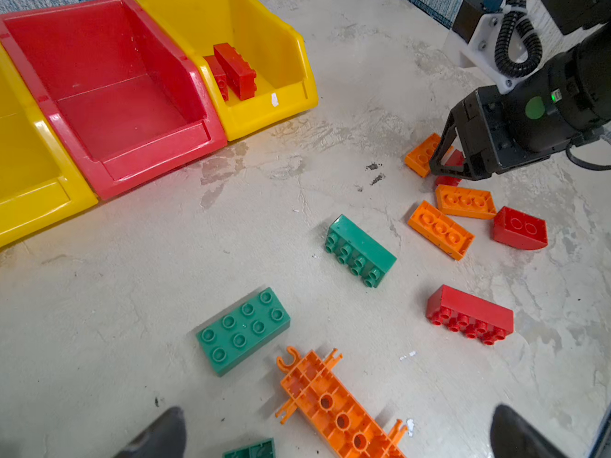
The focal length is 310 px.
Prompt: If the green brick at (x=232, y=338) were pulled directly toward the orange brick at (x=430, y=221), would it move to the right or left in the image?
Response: right

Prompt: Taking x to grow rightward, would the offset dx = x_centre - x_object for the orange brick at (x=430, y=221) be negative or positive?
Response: negative

